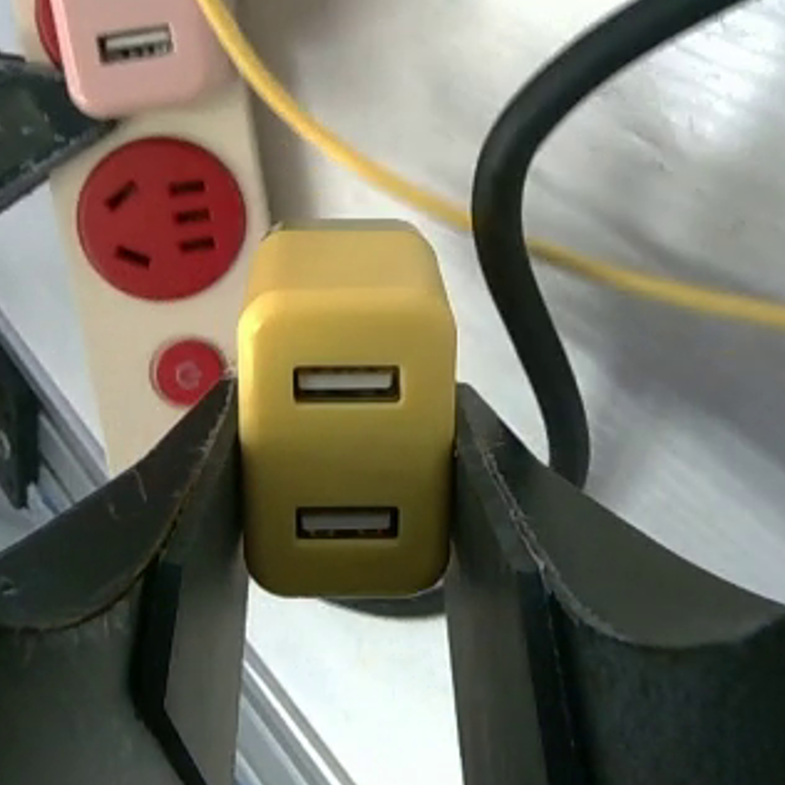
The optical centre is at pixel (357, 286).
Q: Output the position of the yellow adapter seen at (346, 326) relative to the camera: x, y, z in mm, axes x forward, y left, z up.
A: 112, 1, -5
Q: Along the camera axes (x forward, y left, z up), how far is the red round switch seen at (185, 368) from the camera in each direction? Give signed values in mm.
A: 215, 38, -18
